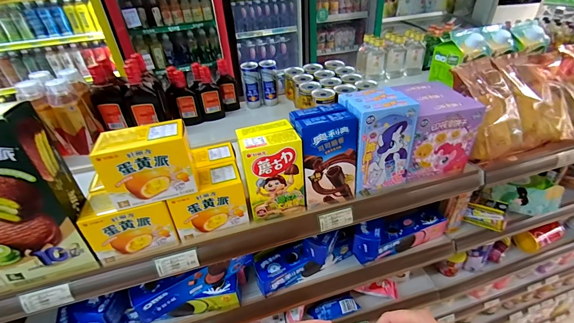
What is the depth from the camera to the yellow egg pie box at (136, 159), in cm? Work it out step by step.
Opposite edges: (95, 172), (191, 151)
Real size parallel to the image plane ≈ 13.2 cm
Size in pixels = √((191 − 95)² + (172 − 151)²) = 98 px
Focal length ≈ 290 px
Distance from the camera = focal length × real size / size in pixels = 290 × 13.2 / 98 = 39.1 cm
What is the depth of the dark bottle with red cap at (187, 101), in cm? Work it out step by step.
Opposite edges: (176, 70), (193, 125)
Real size parallel to the image plane ≈ 16.3 cm
Size in pixels = √((193 − 176)² + (125 − 70)²) = 58 px
Distance from the camera = focal length × real size / size in pixels = 290 × 16.3 / 58 = 81.5 cm
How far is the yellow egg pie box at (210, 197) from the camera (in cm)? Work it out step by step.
Opposite edges: (168, 209), (244, 188)
Real size parallel to the image plane ≈ 12.2 cm
Size in pixels = √((244 − 168)² + (209 − 188)²) = 79 px
Distance from the camera = focal length × real size / size in pixels = 290 × 12.2 / 79 = 44.8 cm
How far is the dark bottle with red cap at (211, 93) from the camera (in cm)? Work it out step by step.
Opposite edges: (202, 65), (215, 120)
Real size parallel to the image plane ≈ 16.2 cm
Size in pixels = √((215 − 202)² + (120 − 65)²) = 57 px
Distance from the camera = focal length × real size / size in pixels = 290 × 16.2 / 57 = 82.4 cm
